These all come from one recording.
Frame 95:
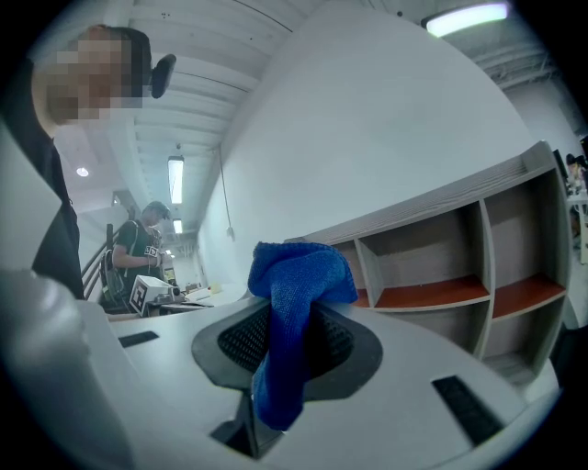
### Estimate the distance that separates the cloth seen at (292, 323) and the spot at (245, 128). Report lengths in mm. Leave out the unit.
1454

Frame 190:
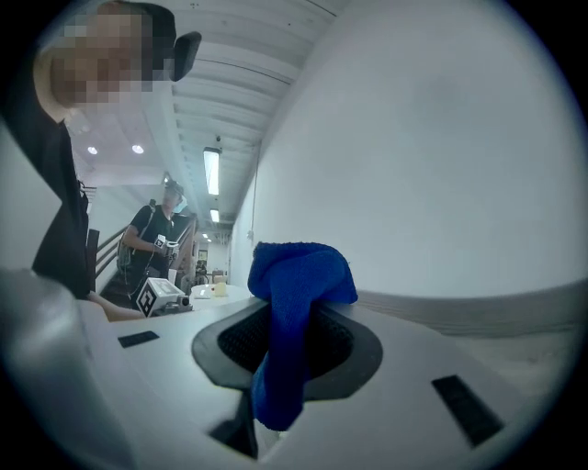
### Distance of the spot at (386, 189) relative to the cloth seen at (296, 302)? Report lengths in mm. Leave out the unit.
276

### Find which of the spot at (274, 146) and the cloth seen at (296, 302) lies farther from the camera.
spot at (274, 146)

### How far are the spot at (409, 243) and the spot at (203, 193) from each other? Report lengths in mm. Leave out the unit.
3442

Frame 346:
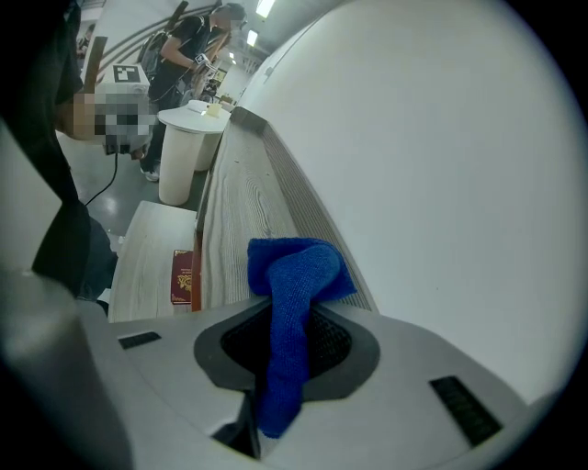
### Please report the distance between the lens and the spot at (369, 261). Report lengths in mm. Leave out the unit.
140

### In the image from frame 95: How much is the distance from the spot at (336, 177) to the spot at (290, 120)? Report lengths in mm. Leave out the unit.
463

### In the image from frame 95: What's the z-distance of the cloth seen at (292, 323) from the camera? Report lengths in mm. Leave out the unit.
81

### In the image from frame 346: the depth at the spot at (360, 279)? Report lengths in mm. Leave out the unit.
139

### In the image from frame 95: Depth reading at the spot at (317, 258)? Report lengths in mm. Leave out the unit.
98

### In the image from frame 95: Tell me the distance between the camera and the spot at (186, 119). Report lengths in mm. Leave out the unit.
1067

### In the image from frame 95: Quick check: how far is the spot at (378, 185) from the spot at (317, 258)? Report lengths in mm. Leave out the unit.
447

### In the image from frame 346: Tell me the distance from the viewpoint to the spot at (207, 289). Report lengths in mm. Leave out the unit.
92

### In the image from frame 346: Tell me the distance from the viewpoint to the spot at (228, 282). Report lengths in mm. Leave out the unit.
105

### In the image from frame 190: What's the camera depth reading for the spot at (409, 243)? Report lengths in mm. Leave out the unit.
194

